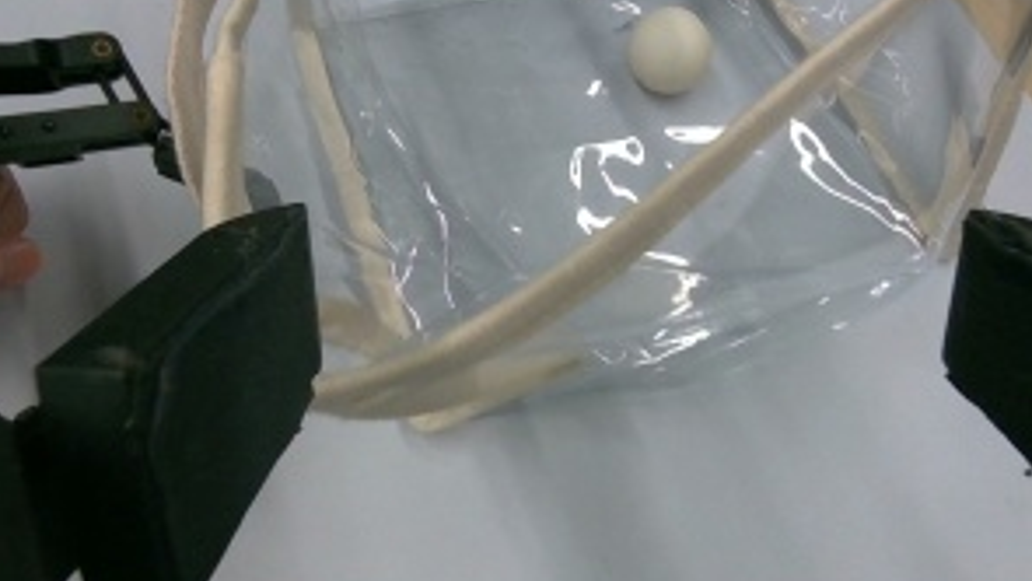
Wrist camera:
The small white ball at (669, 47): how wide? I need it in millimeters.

The span of the small white ball at (669, 47) from edge to edge is 40 millimeters.

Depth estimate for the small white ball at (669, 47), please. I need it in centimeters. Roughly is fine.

From the lens, the small white ball at (669, 47) is about 36 centimeters away.

